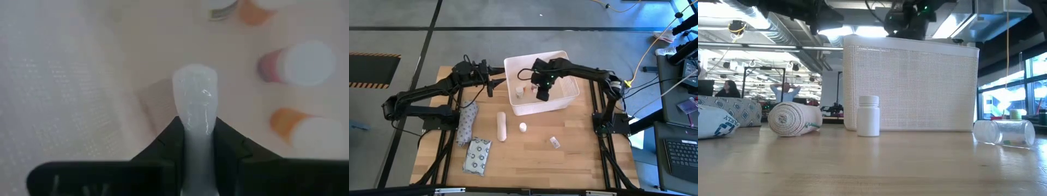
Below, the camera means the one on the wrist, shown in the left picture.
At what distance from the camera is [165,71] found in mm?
248

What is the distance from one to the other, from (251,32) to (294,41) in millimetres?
54

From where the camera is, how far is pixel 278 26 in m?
0.22

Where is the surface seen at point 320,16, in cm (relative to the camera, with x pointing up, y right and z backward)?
(10.2, 17.9, -21.6)

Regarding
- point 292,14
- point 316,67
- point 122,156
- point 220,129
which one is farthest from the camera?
point 122,156

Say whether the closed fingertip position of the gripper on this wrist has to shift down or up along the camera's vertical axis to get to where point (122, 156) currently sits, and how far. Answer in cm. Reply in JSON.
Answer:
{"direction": "down", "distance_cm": 6.9}

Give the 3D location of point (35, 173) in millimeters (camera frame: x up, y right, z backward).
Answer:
(-15, -28, -36)

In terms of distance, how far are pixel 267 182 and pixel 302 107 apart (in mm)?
227

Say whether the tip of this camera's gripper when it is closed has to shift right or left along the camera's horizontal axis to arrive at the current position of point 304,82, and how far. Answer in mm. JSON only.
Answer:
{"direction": "right", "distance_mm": 111}

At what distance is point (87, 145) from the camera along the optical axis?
27.4cm

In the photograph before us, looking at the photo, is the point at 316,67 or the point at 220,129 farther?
the point at 316,67

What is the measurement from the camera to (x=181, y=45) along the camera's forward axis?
0.24 metres

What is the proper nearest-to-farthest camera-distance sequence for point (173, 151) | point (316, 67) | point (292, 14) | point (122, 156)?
point (173, 151), point (316, 67), point (292, 14), point (122, 156)

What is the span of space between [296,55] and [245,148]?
5.72 inches

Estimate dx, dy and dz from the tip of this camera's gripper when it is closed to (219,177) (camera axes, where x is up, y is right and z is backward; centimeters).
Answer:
(-1.6, 1.0, 3.1)

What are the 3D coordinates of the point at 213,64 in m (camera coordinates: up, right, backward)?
(0.045, 0.052, -0.236)

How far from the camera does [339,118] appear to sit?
8.58 inches

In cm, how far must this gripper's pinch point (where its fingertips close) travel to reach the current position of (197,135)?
1.9

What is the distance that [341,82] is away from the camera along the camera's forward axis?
217mm

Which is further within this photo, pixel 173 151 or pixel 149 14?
pixel 149 14

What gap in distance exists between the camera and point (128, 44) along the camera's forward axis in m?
0.25

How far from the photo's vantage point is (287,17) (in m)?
0.22

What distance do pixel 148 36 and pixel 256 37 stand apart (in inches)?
5.64

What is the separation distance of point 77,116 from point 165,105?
0.14m

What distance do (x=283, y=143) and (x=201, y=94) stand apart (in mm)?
186

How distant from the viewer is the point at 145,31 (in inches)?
9.75

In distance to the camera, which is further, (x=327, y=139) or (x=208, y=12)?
(x=208, y=12)
